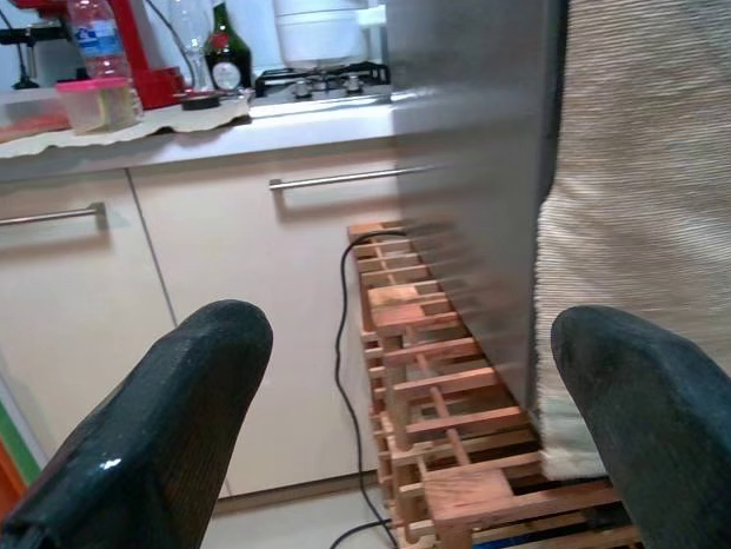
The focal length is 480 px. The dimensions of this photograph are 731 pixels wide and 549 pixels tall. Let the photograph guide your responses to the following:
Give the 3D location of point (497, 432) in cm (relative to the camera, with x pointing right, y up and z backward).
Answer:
(10.1, -12.2, -36.5)

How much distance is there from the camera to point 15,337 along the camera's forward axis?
29.67 inches

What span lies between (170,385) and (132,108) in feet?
2.616

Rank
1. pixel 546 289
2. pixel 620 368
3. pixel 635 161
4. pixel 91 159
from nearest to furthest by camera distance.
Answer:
1. pixel 620 368
2. pixel 635 161
3. pixel 546 289
4. pixel 91 159

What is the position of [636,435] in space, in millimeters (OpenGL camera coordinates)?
(44, -26, -77)

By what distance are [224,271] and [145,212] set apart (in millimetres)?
141

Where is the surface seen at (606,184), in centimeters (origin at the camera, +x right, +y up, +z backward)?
(11.5, 4.3, -22.6)

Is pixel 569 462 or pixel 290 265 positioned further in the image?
pixel 290 265

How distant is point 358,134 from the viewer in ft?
2.195

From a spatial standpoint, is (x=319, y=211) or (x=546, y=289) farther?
(x=319, y=211)

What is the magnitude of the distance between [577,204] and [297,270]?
567 millimetres

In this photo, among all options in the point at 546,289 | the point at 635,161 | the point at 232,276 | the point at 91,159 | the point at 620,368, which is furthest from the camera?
the point at 232,276

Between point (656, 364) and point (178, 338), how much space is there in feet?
0.245

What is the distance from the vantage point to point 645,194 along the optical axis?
0.716 ft

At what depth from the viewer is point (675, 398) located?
0.067 meters

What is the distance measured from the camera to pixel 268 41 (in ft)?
3.647

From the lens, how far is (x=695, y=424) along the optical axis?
63 mm

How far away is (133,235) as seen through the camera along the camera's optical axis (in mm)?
704

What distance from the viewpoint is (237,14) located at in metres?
1.077

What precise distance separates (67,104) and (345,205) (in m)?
0.416

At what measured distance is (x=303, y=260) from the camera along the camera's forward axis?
0.757m

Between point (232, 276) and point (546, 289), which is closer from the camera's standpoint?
point (546, 289)

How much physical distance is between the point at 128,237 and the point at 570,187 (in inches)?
25.52
